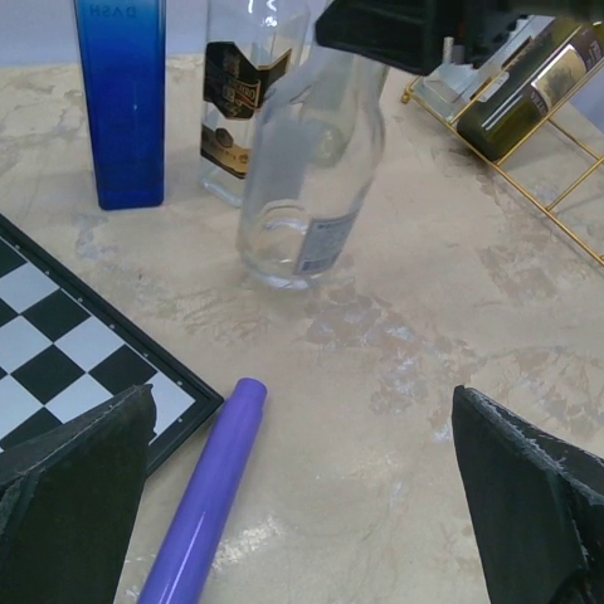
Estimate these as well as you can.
> The purple tube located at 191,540 is how far from the camera?
0.327 m
> How far away from the viewer does the tall blue bottle sit?
0.430 m
> In this picture, the purple tube is left of the gripper or right?
left
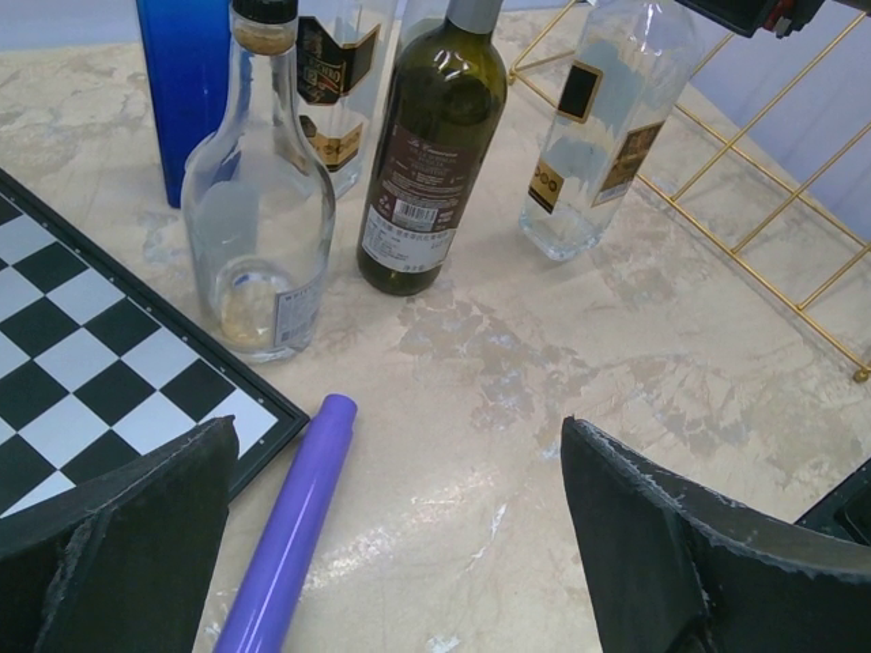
> The wine bottle located at 447,85 is how far from the camera?
0.341 m
> How far away from the viewer does the purple tube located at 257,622 sit?
0.308 m
> In this picture, the purple tube is left of the gripper or right?
left
